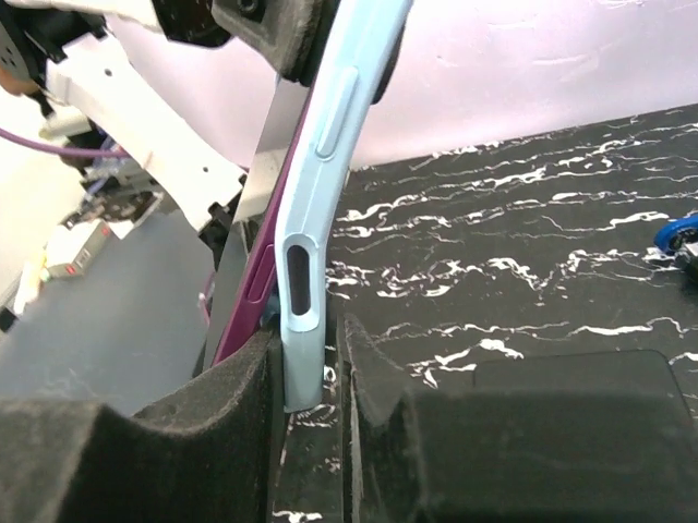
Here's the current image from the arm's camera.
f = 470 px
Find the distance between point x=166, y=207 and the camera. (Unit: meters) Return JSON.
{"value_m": 0.831}
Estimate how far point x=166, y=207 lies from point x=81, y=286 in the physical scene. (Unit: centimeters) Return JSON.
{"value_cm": 19.5}
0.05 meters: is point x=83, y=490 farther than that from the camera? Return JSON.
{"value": false}
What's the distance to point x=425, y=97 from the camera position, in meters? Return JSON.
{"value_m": 0.671}
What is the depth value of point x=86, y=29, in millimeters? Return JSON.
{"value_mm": 417}
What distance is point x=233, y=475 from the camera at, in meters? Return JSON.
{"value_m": 0.078}
